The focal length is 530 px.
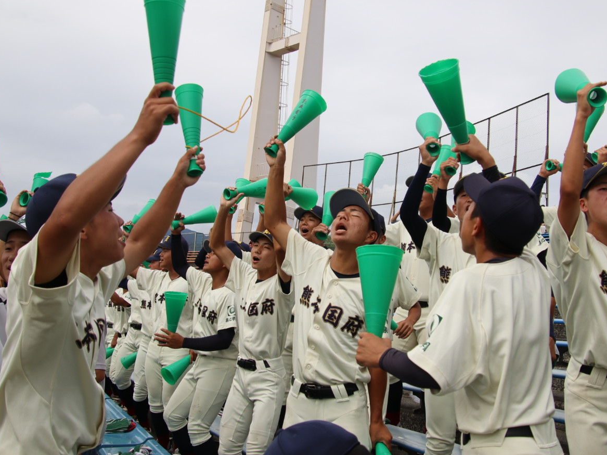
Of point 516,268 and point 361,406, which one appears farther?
point 361,406

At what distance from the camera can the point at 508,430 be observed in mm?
2045

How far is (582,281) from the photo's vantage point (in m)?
2.84

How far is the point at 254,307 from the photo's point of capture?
4.86m

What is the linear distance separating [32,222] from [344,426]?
221 centimetres

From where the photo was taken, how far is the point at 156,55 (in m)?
2.05

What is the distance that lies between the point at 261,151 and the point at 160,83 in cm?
2080

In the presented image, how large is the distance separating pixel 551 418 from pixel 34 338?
2.04m

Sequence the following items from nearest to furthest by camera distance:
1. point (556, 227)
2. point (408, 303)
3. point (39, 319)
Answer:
1. point (39, 319)
2. point (556, 227)
3. point (408, 303)

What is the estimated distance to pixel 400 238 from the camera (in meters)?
5.77

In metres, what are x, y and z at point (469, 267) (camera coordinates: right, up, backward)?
(0.70, -0.17, -2.22)

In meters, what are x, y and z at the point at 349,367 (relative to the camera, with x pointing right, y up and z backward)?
(0.31, -0.93, -3.58)

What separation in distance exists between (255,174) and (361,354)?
66.1ft

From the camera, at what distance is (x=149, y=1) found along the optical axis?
2.07 metres

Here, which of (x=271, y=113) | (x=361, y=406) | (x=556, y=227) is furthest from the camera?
(x=271, y=113)

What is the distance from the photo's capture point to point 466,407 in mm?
2167

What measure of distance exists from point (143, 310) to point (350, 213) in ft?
15.4

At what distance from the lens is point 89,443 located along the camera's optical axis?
2.34m

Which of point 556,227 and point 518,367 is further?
point 556,227

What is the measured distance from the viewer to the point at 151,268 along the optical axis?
30.5 ft

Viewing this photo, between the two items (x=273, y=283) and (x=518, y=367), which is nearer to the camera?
(x=518, y=367)

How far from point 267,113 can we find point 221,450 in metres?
19.7

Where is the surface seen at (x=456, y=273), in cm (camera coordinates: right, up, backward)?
(63, -19, -216)
